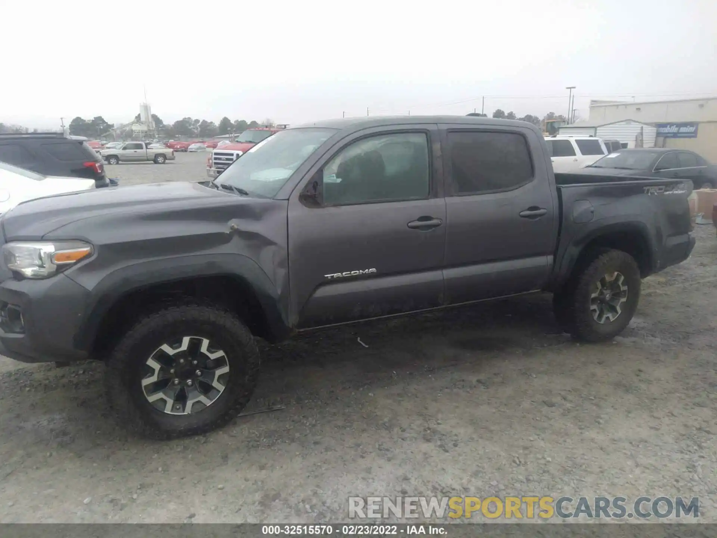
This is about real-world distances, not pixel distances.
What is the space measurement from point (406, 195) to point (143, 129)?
8161 cm

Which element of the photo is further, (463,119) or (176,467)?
(463,119)

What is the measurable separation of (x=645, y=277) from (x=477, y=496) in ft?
10.4

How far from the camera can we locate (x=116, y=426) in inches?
141

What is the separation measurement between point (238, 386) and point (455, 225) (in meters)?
1.86

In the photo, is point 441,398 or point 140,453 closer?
point 140,453

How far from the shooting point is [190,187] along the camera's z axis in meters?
4.24

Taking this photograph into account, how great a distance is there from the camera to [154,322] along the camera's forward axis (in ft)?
10.5

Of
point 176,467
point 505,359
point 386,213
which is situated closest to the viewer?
point 176,467

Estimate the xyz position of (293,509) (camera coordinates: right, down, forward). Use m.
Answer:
(-0.33, 1.21, 2.83)

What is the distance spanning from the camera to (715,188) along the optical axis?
14742mm

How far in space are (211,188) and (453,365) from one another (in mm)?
2351

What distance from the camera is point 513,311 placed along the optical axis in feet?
19.5

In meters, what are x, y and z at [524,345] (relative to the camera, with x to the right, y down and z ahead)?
(1.47, 0.68, 5.01)

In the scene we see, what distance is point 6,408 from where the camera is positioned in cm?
381

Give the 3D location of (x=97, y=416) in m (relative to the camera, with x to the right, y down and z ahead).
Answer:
(-1.72, 0.97, 3.71)

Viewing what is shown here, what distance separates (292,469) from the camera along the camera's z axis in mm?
3160

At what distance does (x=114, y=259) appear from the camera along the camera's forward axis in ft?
10.1

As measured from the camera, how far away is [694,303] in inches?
242

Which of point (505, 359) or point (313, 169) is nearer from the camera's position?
point (313, 169)

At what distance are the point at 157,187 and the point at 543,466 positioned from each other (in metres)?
3.23

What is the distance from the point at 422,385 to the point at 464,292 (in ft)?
2.47

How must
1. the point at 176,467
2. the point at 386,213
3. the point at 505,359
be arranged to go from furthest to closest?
the point at 505,359 → the point at 386,213 → the point at 176,467
